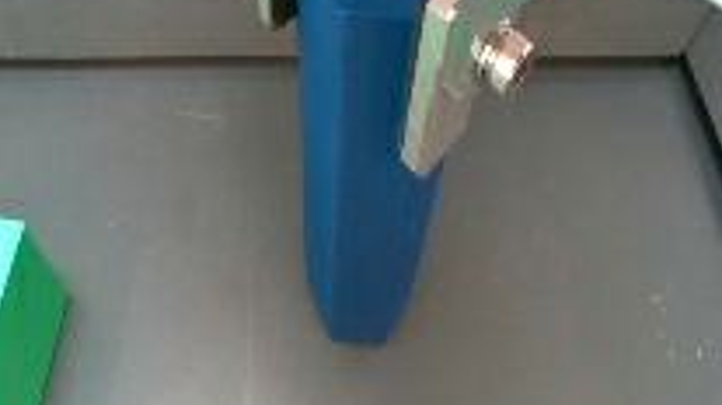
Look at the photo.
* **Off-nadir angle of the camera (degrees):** 32°
